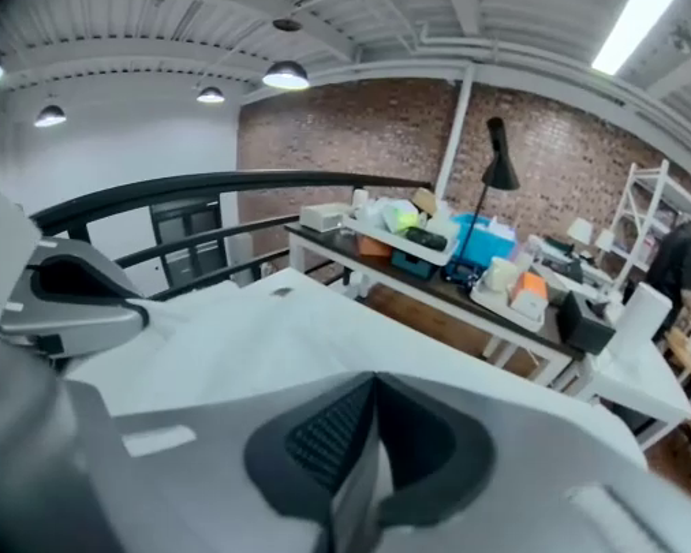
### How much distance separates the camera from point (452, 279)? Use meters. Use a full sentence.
The distance between the camera and point (452, 279) comes out to 0.6 metres.

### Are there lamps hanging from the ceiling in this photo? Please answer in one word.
Yes

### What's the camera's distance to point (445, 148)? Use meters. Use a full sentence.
Measured from the camera, point (445, 148) is 2.1 metres away.

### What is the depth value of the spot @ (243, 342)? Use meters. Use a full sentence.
The spot @ (243, 342) appears at a camera distance of 0.3 metres.

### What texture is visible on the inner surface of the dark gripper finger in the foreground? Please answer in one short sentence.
The inner surface has a fine, grid-like raised texture.

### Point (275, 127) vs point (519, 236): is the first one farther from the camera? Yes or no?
Yes

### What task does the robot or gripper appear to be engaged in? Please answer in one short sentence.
It appears to be handling or arranging white fabric-like material spread out in front of it.

